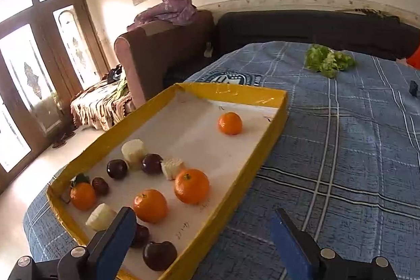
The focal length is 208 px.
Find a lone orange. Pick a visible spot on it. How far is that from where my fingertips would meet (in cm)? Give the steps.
Where the fingertips would meet: pixel (203, 211), depth ~ 12.9 cm
Lone orange: pixel (230, 122), depth ~ 28.2 cm
Forward = object depth - fingertip depth = 28.2 - 12.9 = 15.3 cm
Right of the fingertips ~ 3.8 cm
Down from the fingertips ~ -8.0 cm
Total distance = sqrt(forward**2 + right**2 + down**2) = sqrt(15.3**2 + 3.8**2 + (-8.0)**2) = 17.7 cm
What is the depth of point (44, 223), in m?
0.21
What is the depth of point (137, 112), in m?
0.34
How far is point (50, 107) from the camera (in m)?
2.31
